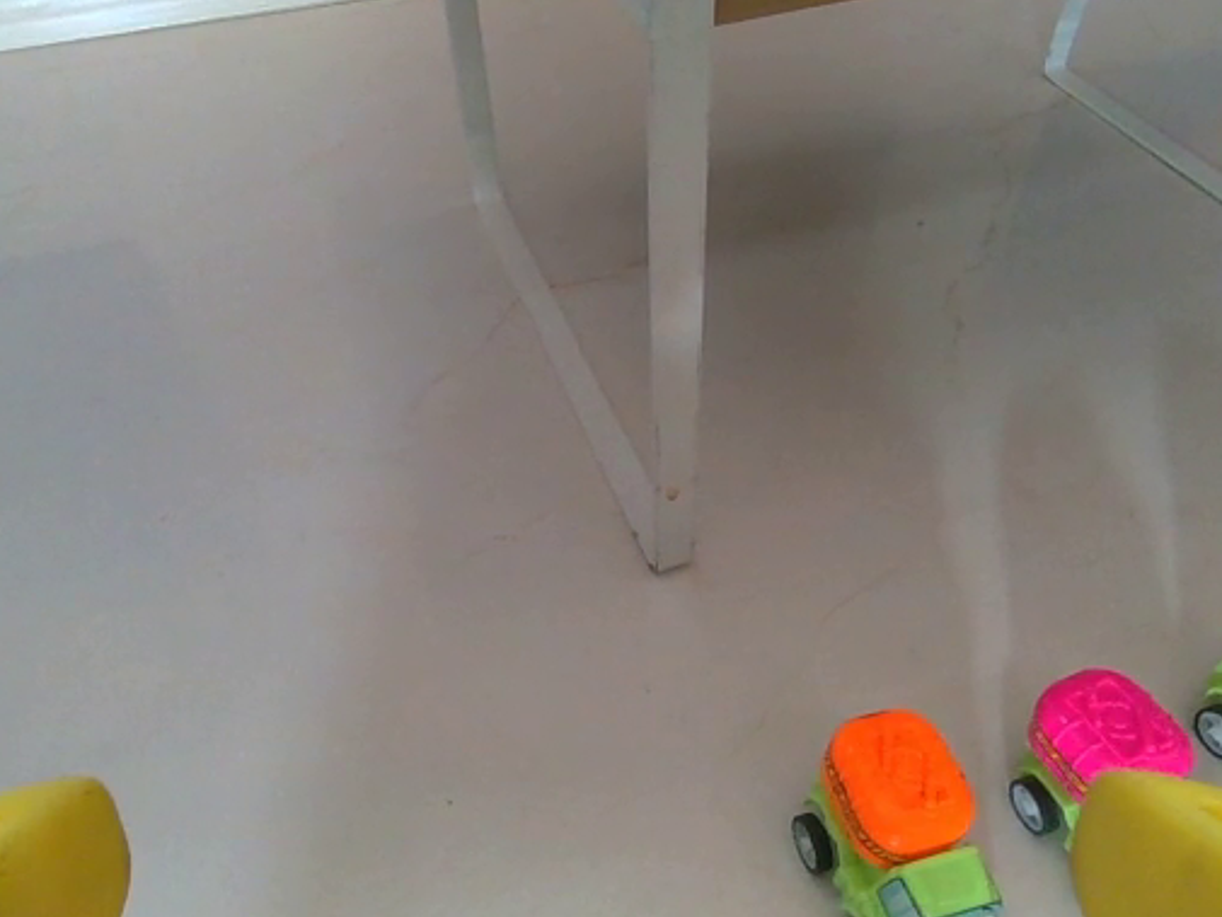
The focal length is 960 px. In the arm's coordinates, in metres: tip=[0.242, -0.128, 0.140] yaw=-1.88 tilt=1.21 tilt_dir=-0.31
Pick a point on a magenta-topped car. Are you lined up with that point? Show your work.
Magenta-topped car: pixel (1097, 724)
Going straight down, the gripper lands: below the image
Error right in the image ≈ 0.107 m
Error up in the image ≈ 0.059 m
Image right, in the arm's axes = (cos(yaw), sin(yaw)) = (cos(-1.88), sin(-1.88)) = (-0.304, -0.953)
Image up, in the arm's axes = (-sin(yaw), cos(yaw)) = (0.953, -0.304)
Move = error right × image right + error up × image up = 0.107 × (-0.304, -0.953) + 0.059 × (0.953, -0.304) = (0.024, -0.120) m
Target = tip + move = (0.242, -0.128) + (0.024, -0.120) = (0.266, -0.248) m
Distance to move = √(0.024² + (-0.120)²) = 0.122 m
Lined up (within 0.02 m)? 0.122 ≥ 0.02, so no
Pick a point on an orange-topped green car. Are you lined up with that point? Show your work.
Orange-topped green car: pixel (886, 816)
Going straight down, the gripper lands: below the image
Error right in the image ≈ 0.057 m
Error up in the image ≈ 0.040 m
Image right, in the arm's axes = (cos(yaw), sin(yaw)) = (cos(-1.88), sin(-1.88)) = (-0.304, -0.953)
Image up, in the arm's axes = (-sin(yaw), cos(yaw)) = (0.953, -0.304)
Move = error right × image right + error up × image up = 0.057 × (-0.304, -0.953) + 0.040 × (0.953, -0.304) = (0.021, -0.066) m
Target = tip + move = (0.242, -0.128) + (0.021, -0.066) = (0.263, -0.194) m
Distance to move = √(0.021² + (-0.066)²) = 0.069 m
Lined up (within 0.02 m)? 0.069 ≥ 0.02, so no
